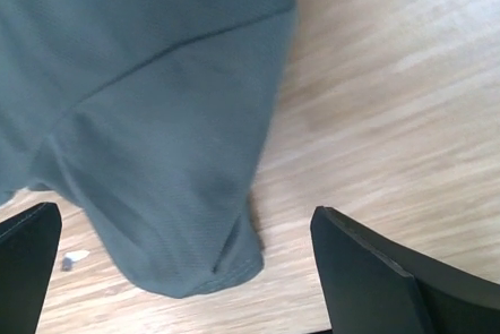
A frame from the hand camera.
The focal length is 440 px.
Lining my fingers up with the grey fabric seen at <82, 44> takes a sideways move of 4 cm left.
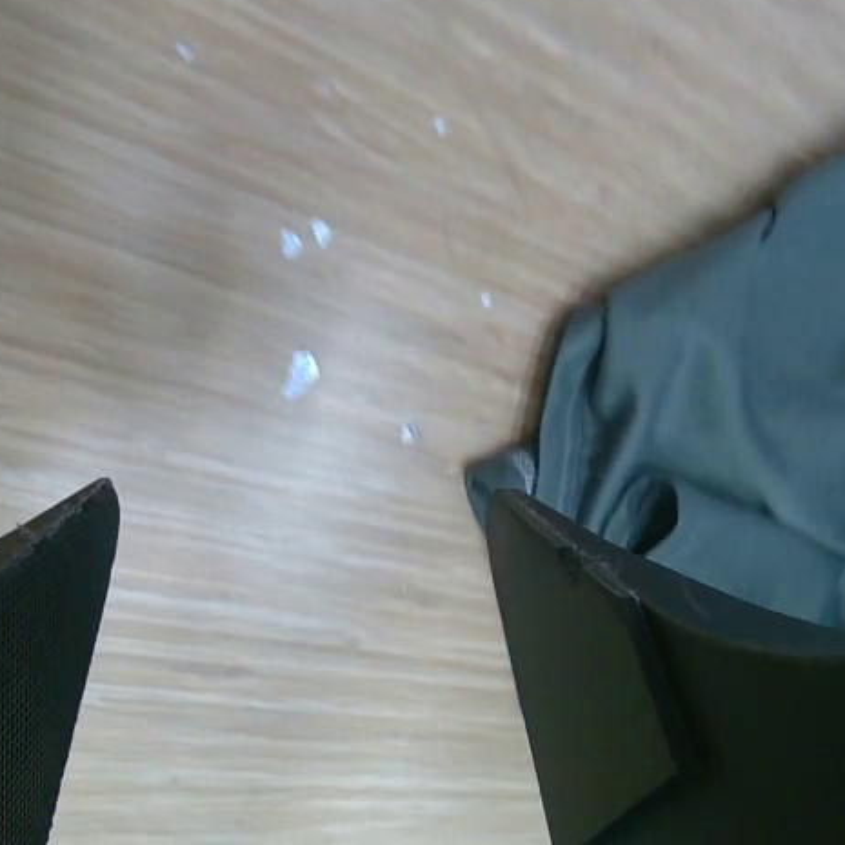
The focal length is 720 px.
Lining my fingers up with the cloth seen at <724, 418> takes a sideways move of 16 cm right.
